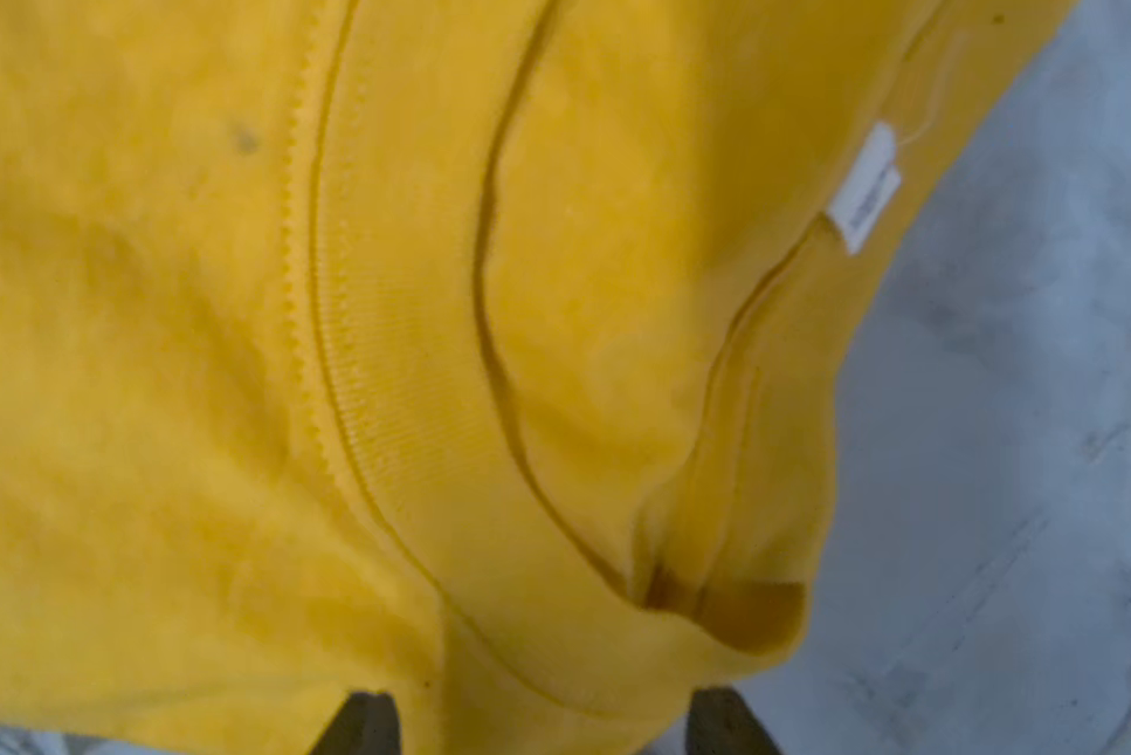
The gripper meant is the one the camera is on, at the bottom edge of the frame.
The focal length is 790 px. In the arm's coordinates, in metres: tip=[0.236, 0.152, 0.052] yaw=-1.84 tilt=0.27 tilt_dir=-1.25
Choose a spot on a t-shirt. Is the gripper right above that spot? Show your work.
T-shirt: at (225, 74)
Where the gripper would land: (523, 618)
Offset right in the picture ≈ -0.032 m
Offset up in the picture ≈ 0.071 m
Picture right, in the arm's axes = (cos(yaw), sin(yaw)) = (cos(-1.84), sin(-1.84)) = (-0.266, -0.964)
Picture up, in the arm's axes = (-sin(yaw), cos(yaw)) = (0.964, -0.266)
Move = offset right · picture right + offset up · picture up = -0.032 · (-0.266, -0.964) + 0.071 · (0.964, -0.266) = (0.077, 0.012) m
Goal = tip + move = (0.236, 0.152) + (0.077, 0.012) = (0.313, 0.164) m
Length of the move = √(0.077² + 0.012²) = 0.078 m
Lined up (within 0.02 m)? 0.078 ≥ 0.02, so no
